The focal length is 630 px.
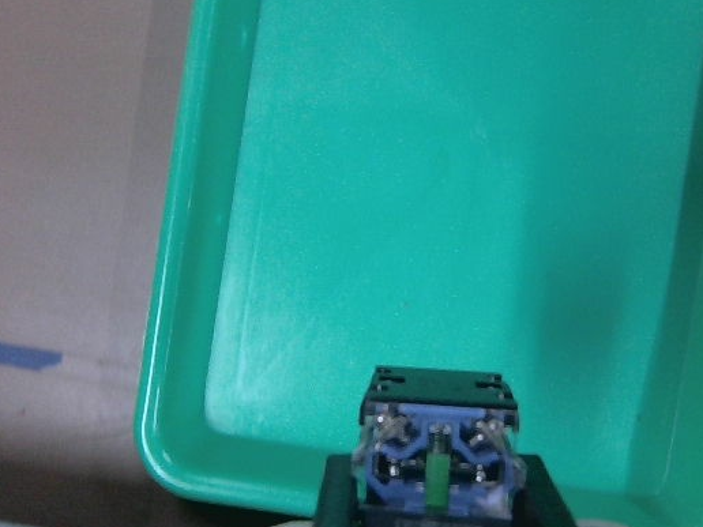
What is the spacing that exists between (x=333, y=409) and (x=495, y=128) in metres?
0.14

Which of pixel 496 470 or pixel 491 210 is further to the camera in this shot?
pixel 491 210

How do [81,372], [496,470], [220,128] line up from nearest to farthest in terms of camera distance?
[496,470] < [220,128] < [81,372]

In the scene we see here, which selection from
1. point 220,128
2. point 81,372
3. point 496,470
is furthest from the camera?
point 81,372

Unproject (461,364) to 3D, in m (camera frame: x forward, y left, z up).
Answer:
(0.280, -0.049, -0.045)

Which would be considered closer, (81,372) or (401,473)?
(401,473)

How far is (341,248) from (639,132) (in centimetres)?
14.1

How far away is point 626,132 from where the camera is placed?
0.895 feet

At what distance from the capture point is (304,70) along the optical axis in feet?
0.92

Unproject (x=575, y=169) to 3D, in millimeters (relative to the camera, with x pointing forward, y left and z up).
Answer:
(274, -99, 41)

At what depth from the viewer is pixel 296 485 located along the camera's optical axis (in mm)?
265

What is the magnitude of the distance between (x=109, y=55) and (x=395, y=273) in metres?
0.16

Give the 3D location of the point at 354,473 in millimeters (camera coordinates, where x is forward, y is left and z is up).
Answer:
(138, -1, -46)

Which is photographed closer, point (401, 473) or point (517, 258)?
point (401, 473)

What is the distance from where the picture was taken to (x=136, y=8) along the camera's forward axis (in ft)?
0.94

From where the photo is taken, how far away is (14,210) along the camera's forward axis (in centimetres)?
29.2

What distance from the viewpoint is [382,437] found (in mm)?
137

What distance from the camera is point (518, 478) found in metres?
0.13

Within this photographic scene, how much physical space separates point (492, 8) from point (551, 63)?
0.04m

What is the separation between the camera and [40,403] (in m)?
0.29

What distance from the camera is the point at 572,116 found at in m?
0.27

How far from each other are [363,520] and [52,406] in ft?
0.70

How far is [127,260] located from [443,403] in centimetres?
19.5
